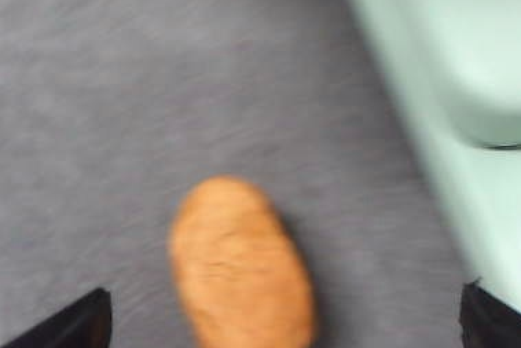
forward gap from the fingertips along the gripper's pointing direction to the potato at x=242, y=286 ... 105 mm.
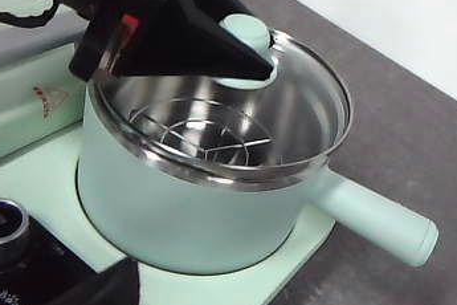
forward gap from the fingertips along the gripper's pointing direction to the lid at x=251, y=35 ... 237 mm.
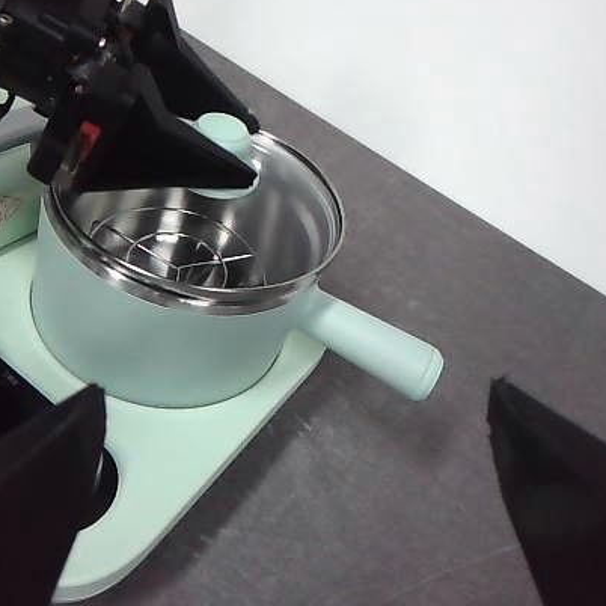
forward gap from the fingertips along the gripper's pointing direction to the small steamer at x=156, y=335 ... 185 mm.
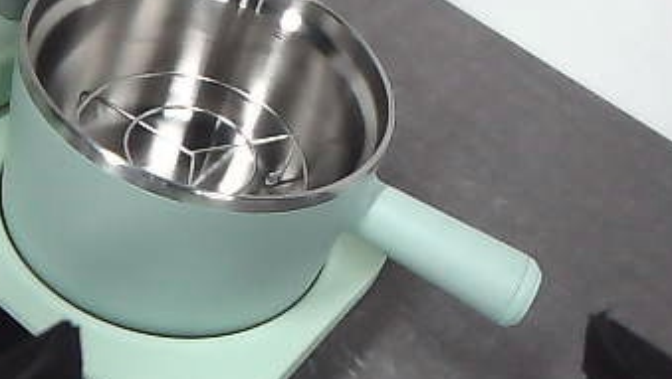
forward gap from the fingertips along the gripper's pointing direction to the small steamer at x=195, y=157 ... 263 mm.
